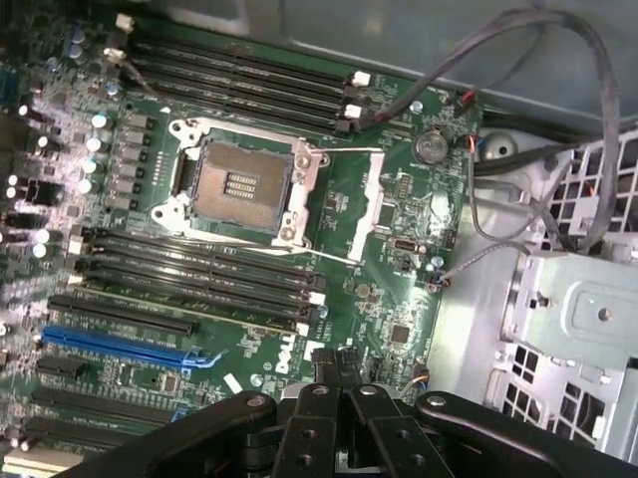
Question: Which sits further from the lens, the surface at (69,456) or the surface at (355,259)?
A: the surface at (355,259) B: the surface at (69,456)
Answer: B

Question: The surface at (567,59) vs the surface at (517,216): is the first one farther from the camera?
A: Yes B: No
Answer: B

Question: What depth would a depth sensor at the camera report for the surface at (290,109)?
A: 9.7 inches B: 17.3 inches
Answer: A

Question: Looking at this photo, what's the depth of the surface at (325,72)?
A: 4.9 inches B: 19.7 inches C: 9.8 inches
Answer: C

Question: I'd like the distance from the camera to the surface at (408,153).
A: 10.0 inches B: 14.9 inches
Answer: A

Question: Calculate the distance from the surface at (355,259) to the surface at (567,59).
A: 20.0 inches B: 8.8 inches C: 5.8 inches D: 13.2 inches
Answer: C

